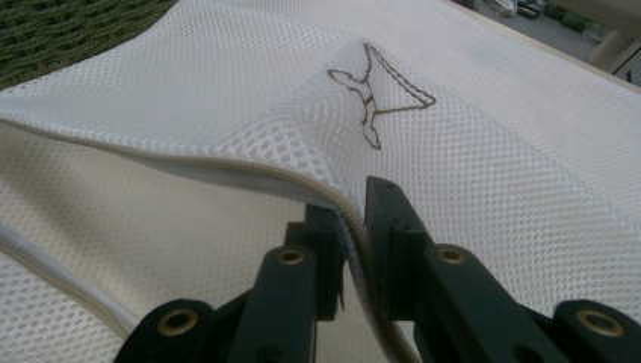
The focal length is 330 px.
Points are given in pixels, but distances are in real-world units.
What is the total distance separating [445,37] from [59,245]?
1.173 feet

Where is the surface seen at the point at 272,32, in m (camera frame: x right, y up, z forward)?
(-0.033, 0.104, 0.230)

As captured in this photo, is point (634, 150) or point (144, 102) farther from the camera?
point (634, 150)

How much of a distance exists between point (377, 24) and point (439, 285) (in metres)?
0.322

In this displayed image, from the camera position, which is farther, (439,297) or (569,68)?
(569,68)

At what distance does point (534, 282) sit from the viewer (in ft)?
0.551

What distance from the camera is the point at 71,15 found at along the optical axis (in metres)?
0.223

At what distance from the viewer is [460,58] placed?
1.040 ft

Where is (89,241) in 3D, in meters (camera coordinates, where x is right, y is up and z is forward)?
(-0.119, -0.031, 0.169)

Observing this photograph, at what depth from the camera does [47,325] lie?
0.434 ft

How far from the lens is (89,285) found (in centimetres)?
15.2

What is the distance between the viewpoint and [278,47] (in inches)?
8.92

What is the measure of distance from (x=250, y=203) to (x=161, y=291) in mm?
61

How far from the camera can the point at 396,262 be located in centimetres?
7.5

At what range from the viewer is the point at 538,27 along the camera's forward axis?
184.7 cm

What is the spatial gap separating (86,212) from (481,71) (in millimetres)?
331

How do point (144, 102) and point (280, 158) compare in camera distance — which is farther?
point (144, 102)

